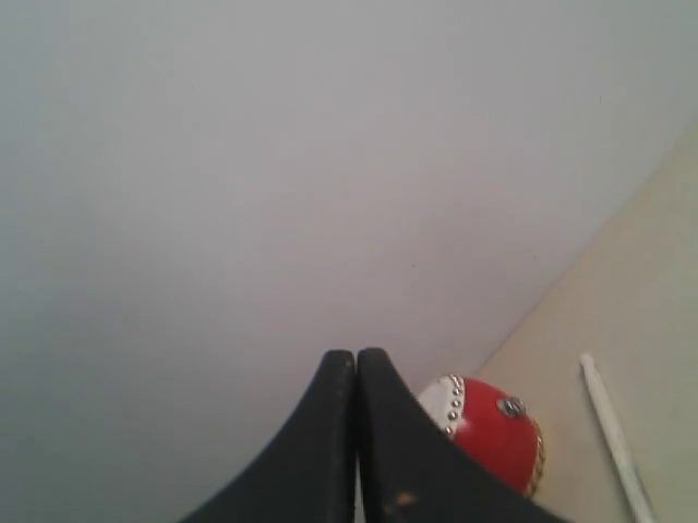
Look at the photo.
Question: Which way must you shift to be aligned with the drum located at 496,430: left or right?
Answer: right

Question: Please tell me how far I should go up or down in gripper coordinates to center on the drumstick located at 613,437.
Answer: 21.1 cm down

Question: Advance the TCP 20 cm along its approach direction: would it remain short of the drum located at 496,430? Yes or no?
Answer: yes

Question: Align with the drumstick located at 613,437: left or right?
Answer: right

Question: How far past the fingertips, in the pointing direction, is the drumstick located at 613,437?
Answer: approx. 23.3 cm

